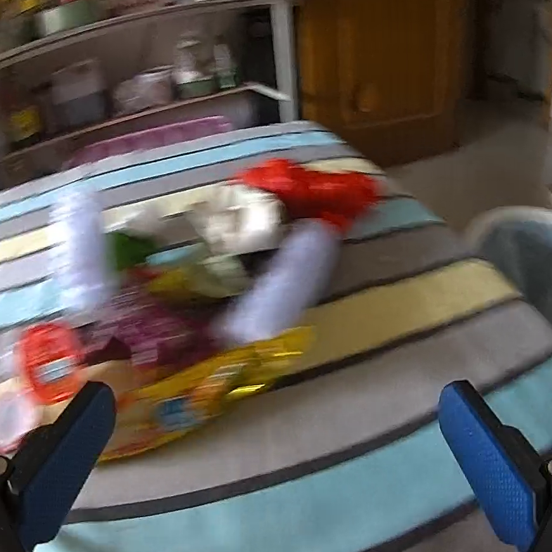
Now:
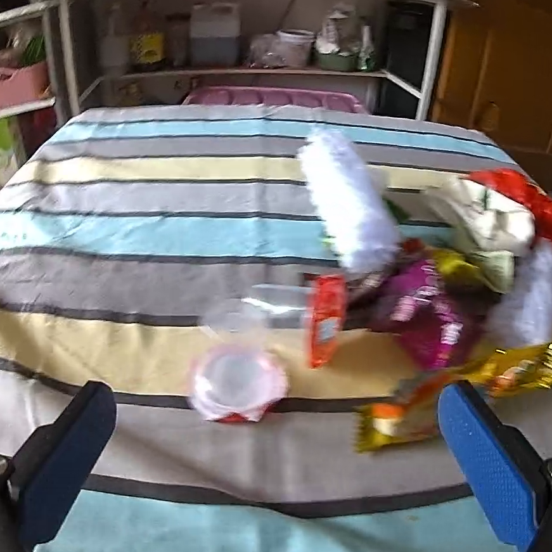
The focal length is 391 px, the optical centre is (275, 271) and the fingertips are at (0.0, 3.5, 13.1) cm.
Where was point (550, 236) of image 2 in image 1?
[325, 213]
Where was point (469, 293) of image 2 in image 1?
[197, 305]
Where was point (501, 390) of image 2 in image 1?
[209, 400]
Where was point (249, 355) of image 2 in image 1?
[15, 401]
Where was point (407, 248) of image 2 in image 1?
[137, 277]
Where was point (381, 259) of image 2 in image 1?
[98, 297]
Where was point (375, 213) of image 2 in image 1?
[88, 257]
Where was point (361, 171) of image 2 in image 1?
[90, 219]
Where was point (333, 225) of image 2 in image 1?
[63, 276]
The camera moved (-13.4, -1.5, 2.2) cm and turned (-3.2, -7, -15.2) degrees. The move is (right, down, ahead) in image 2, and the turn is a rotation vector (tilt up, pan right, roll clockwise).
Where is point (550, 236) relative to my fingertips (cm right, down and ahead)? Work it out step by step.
Match in image 1: (325, 213)
Lens distortion: too large to triangulate
Depth by eye ≈ 26.1 cm
Right of the camera ≈ 22.5 cm
Down from the camera ≈ -2.8 cm
From the fingertips = (right, down, depth) − fingertips = (22.5, -2.8, 26.1) − (0.0, 3.5, 13.1) = (22.5, -6.3, 13.0) cm
Would closing now pinch that exact spot? no
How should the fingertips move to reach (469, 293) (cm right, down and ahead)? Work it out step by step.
Match in image 1: (197, 305)
Lens distortion: too large to triangulate
Depth by eye ≈ 21.1 cm
Right of the camera ≈ 11.5 cm
Down from the camera ≈ 1.3 cm
From the fingertips = (right, down, depth) − fingertips = (11.5, 1.3, 21.1) − (0.0, 3.5, 13.1) = (11.5, -2.2, 8.0) cm
Would closing now pinch that exact spot? no
